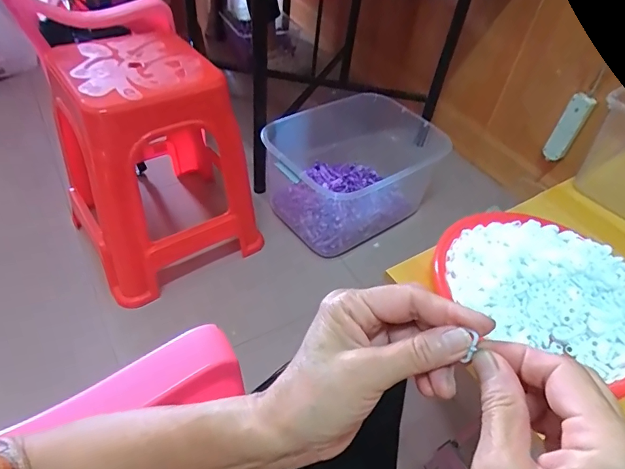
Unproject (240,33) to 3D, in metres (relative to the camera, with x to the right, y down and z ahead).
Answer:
(-0.252, -0.700, 1.507)

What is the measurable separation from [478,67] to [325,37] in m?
0.602

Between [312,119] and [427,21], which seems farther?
[427,21]

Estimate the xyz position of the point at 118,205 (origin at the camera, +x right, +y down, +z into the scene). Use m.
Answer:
(-0.469, -0.069, 1.045)

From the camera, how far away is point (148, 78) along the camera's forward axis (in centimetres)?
81.4

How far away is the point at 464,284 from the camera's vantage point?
18.37 inches

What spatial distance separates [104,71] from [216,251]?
1.627ft

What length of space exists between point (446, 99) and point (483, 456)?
51.96 inches

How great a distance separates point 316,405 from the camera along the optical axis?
0.711ft

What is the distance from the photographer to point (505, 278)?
46.3cm

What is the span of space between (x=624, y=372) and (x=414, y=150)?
3.870 ft

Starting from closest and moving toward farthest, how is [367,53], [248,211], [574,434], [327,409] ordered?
[574,434] < [327,409] < [248,211] < [367,53]

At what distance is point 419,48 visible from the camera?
1433 mm

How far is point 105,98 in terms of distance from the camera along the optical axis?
77.0 centimetres

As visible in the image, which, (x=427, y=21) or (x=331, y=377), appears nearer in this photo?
(x=331, y=377)

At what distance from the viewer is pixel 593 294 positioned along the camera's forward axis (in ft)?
1.525

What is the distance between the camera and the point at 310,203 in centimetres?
114.1

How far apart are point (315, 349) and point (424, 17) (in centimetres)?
139.0

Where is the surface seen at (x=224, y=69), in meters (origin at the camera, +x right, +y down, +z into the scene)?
(-0.308, -0.580, 1.516)

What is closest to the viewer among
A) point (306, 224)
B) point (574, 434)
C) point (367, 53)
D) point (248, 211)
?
point (574, 434)

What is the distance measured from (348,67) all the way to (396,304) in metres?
1.471

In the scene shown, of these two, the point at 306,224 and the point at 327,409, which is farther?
the point at 306,224

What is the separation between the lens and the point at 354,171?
1.221 m
